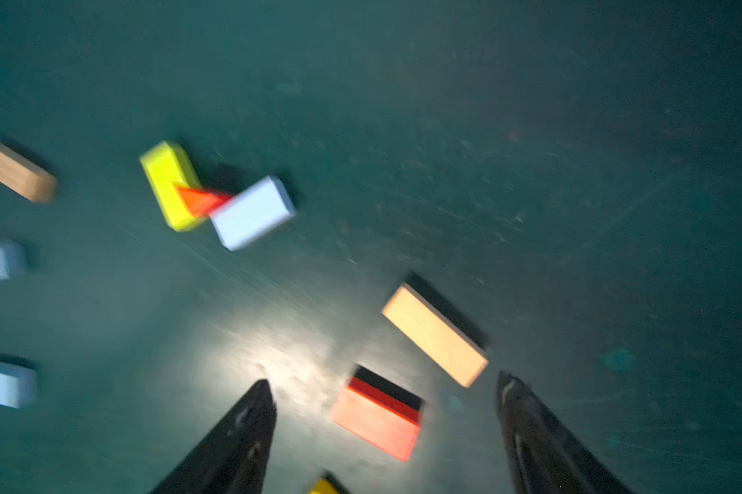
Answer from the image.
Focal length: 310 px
Taking the top-left corner as the origin, which would have the maximum y pixel coordinate, the yellow block at x=166, y=162 or the red block at x=366, y=411?
The red block

If the photo were cut along a vertical line running between the yellow block at x=166, y=162 and the red block at x=366, y=411, which piece would hold the red block at x=366, y=411, the left or right one?
Right

Between the claim that the red block at x=366, y=411 is further left than the yellow block at x=166, y=162 and the claim that the yellow block at x=166, y=162 is further left than the red block at x=366, y=411, which is mistaken, the second claim or the first claim?
The first claim

After a quarter turn clockwise of the image, which of the red block at x=366, y=411 or the yellow block at x=166, y=162 lies closer to the right edge?
The yellow block

